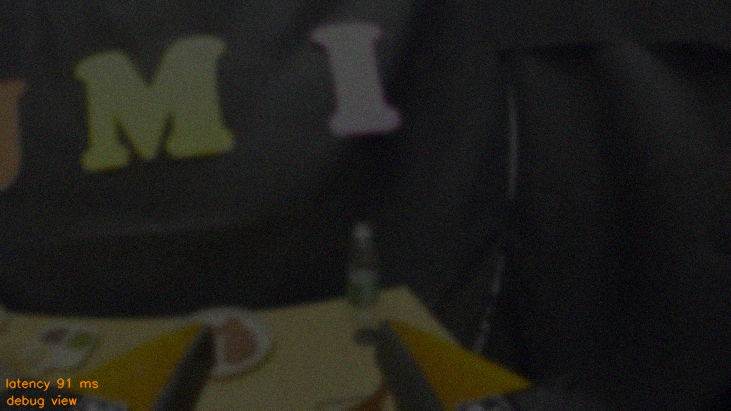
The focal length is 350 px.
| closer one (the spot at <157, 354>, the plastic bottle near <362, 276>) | the spot at <157, 354> |
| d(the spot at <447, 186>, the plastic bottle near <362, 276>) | 16.5 inches |
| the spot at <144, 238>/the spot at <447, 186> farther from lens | the spot at <447, 186> |
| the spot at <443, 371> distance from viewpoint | 4.1 inches |
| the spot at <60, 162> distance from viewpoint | 20.2 inches |
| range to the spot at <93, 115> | 21.0 inches |
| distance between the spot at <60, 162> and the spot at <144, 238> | 11.4 inches |
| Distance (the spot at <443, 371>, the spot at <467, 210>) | 33.6 inches |
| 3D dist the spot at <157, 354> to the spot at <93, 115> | 28.7 inches |
